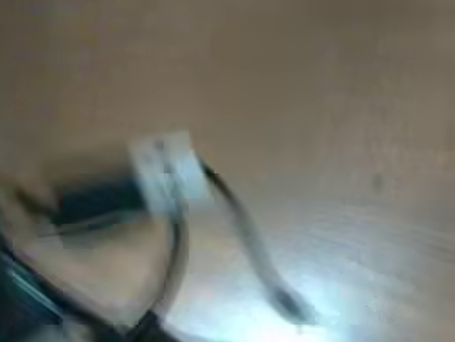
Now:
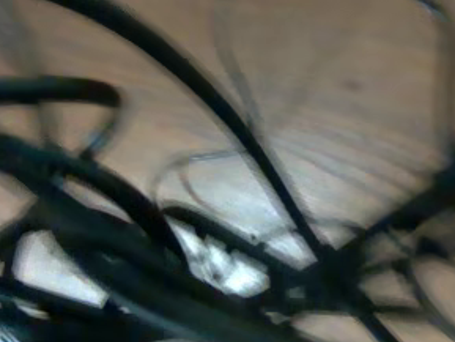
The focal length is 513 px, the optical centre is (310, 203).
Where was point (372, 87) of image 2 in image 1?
[398, 181]
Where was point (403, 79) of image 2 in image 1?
[426, 172]
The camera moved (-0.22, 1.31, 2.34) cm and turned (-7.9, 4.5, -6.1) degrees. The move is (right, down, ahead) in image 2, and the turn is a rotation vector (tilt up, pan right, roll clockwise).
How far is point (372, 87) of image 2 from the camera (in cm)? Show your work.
Same point in image 1: (398, 181)
Lens distortion: small
With the camera's turn undone = (398, 181) rotated by (7.9, -4.5, 6.1) degrees = (364, 117)
Shift in y = 117 - 87 = 30 px
Pixels from centre = 117 - 203 = -86 px
Depth = (focal length * move down - pixels from centre * move ahead) / shift = (513 * 1.31 - (-86) * 2.34) / 30 = (672.03 - (-201.24)) / 30 = 873.27 / 30 = 29.1 cm
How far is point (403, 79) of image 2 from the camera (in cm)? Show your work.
Same point in image 1: (426, 172)
Lens distortion: small
With the camera's turn undone = (426, 172) rotated by (7.9, -4.5, 6.1) degrees = (392, 112)
Shift in y = 112 - 79 = 33 px
Pixels from centre = 112 - 203 = -91 px
Depth = (focal length * move down - pixels from centre * move ahead) / shift = (513 * 1.31 - (-91) * 2.34) / 33 = (672.03 - (-212.94)) / 33 = 884.97 / 33 = 26.8 cm
